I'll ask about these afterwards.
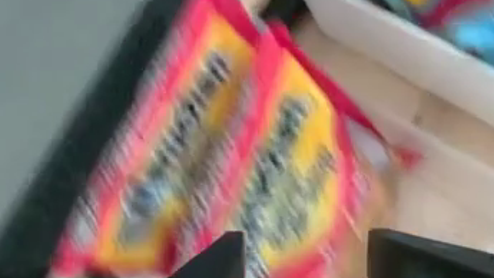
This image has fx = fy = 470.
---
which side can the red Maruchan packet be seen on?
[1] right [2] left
[2] left
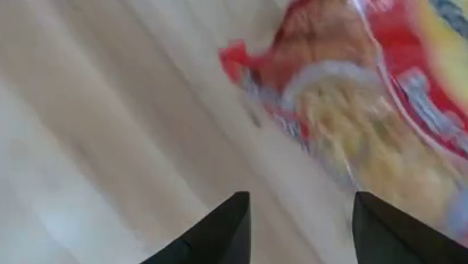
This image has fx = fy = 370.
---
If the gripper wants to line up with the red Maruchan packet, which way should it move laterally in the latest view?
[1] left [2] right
[2] right
